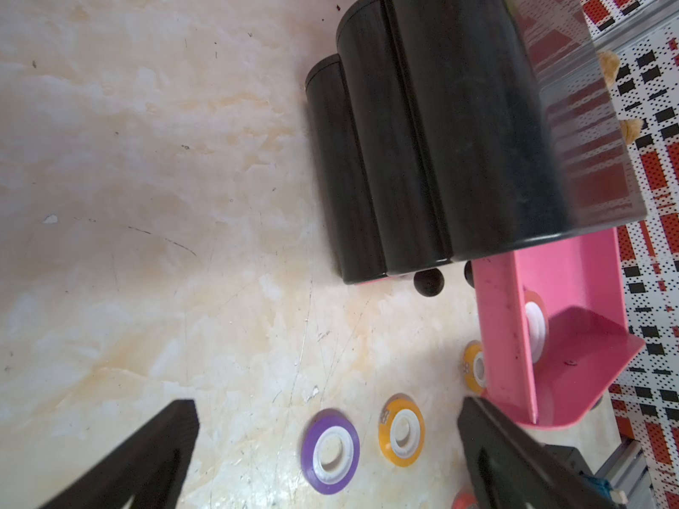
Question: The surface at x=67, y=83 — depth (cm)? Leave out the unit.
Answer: 18.8

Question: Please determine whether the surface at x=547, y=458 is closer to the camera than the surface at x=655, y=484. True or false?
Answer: true

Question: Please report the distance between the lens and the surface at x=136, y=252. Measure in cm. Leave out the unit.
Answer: 19.3

